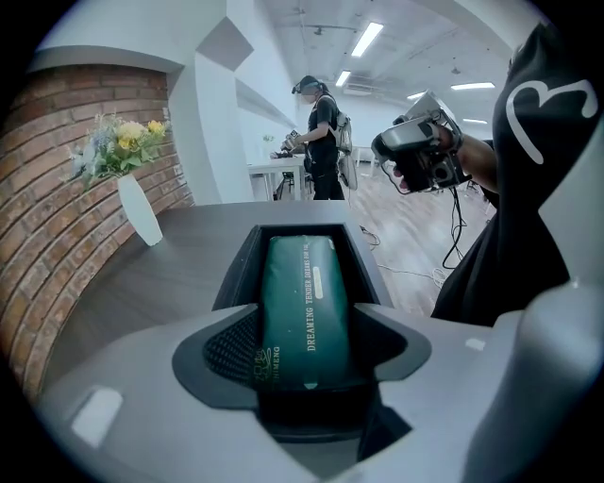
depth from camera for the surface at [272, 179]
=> 6.5 feet
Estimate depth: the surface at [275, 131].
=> 6.6 feet
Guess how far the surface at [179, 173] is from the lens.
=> 1.8 feet
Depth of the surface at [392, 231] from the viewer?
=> 5.3 feet
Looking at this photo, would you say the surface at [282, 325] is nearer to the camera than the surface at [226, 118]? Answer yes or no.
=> yes
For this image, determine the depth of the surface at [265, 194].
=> 6.0 feet
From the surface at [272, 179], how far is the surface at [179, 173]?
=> 5.1 feet
